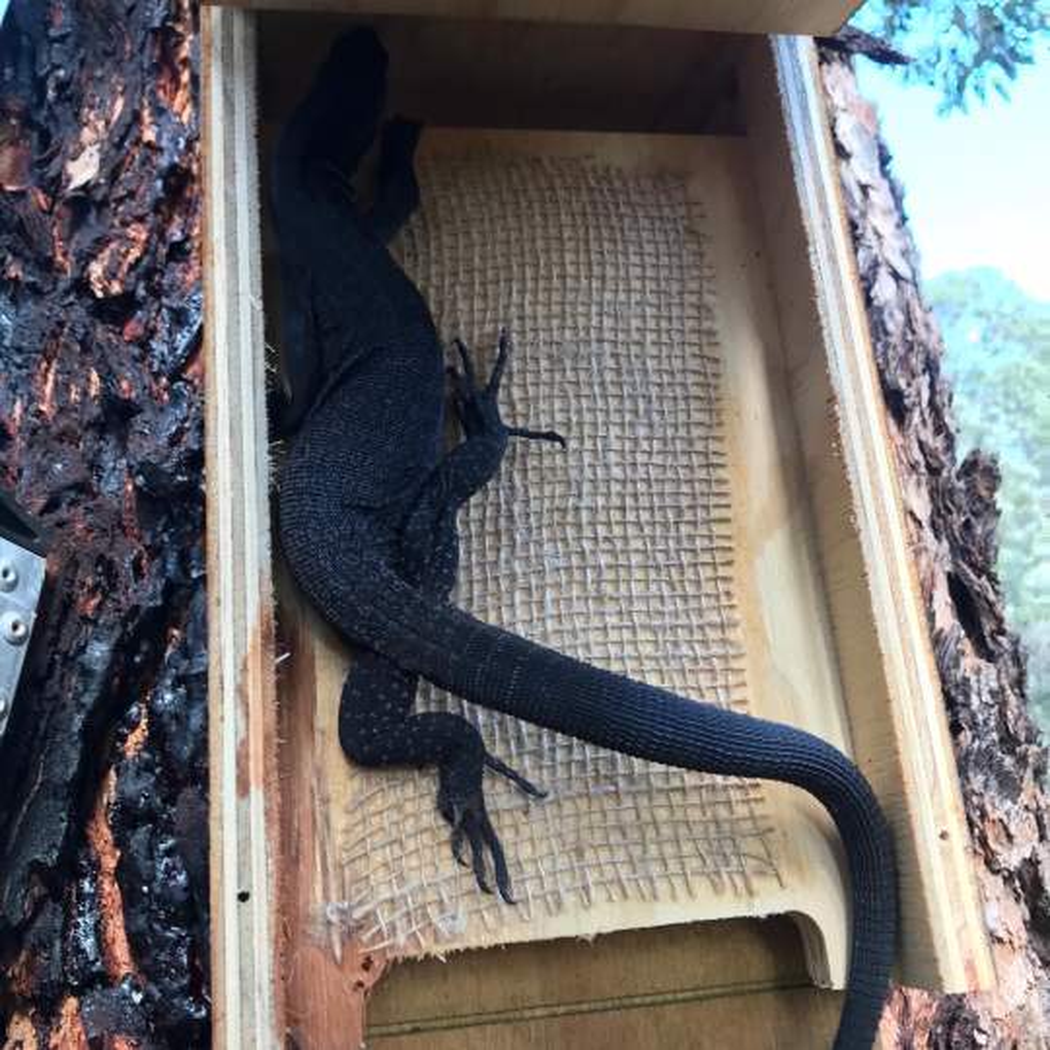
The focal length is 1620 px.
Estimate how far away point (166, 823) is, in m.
0.732
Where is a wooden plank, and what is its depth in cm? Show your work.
Pixel: (868, 527)
Edges: (767, 45), (953, 986)
Apparent size = √((953 - 767)² + (986 - 45)²) = 959 px
Physical size ≈ 40.0 cm
Depth = focal length × physical size / apparent size = 1620 × 40.0 / 959 = 67.6 cm
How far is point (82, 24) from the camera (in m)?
0.898
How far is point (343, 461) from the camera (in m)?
0.745
